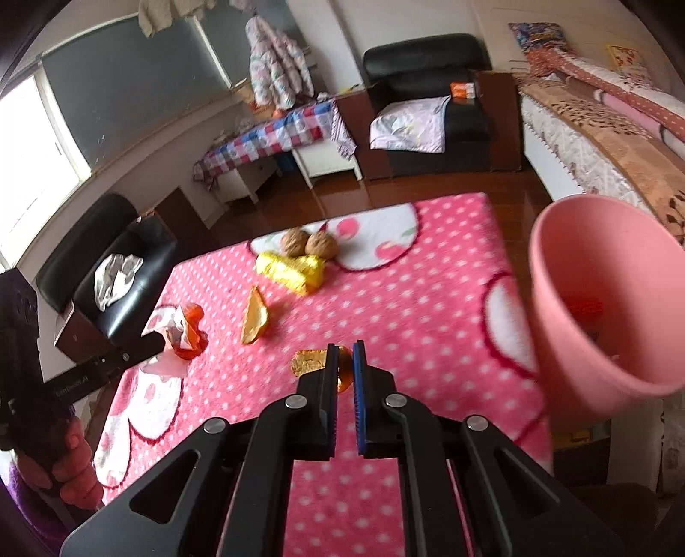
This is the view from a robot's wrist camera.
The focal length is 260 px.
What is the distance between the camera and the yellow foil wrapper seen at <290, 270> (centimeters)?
around 27.8 centimeters
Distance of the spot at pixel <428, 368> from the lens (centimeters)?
around 18.1 centimeters
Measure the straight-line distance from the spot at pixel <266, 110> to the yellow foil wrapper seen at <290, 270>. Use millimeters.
around 1787 millimeters
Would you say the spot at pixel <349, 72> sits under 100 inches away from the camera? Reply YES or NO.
YES
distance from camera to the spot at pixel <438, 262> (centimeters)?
around 24.5 centimeters
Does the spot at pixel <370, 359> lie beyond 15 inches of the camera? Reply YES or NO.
NO
